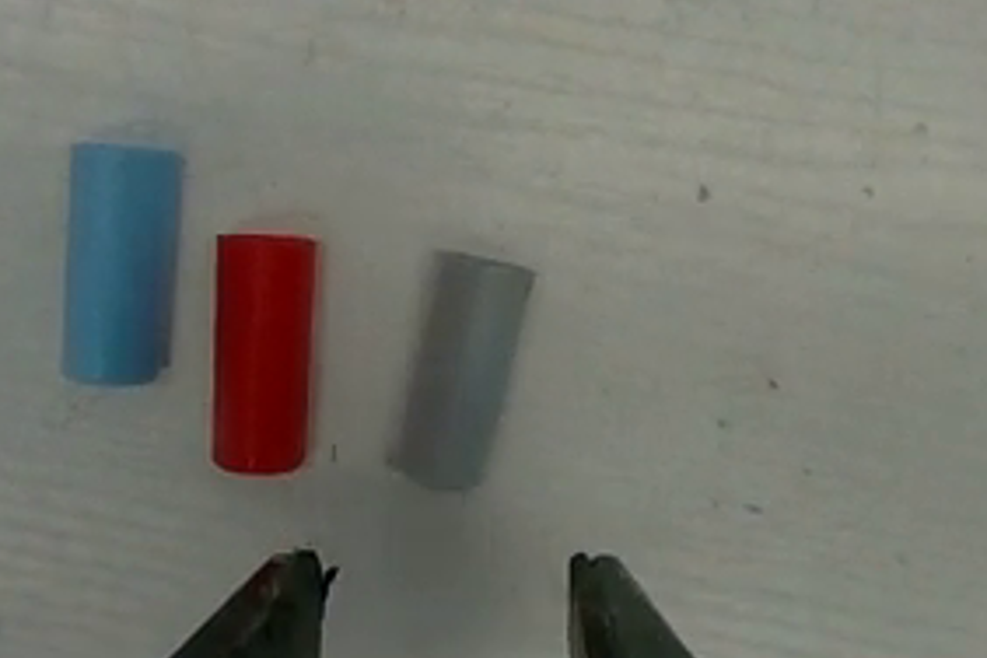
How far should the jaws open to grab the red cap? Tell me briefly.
Around 1.2 cm across.
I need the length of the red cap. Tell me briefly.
It's 3.1 cm long.
